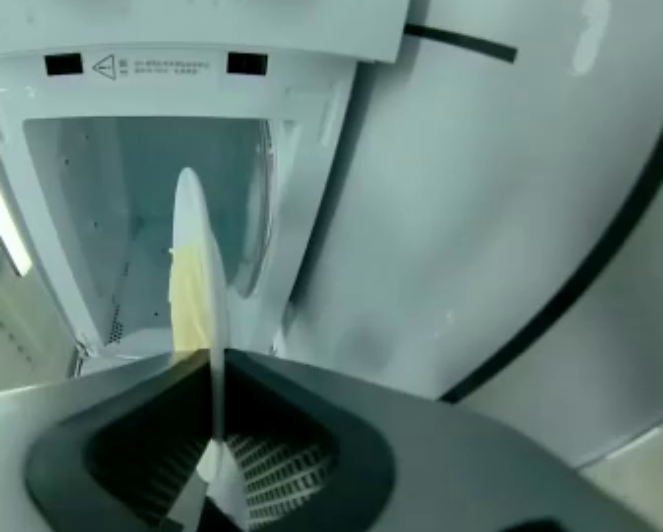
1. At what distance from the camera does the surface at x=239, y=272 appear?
38.6 centimeters.
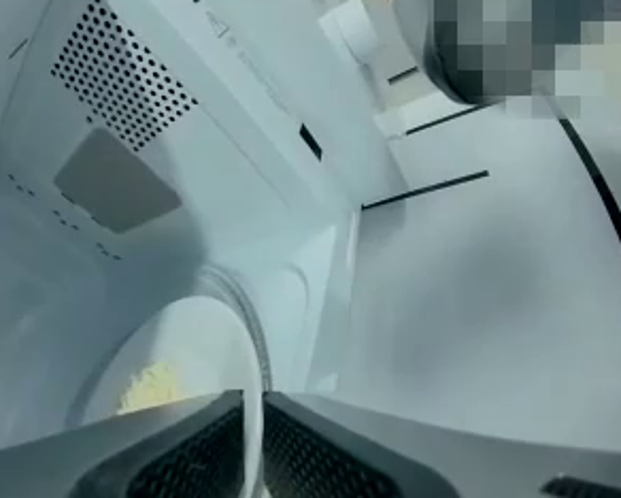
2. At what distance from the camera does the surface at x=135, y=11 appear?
9.4 centimeters.
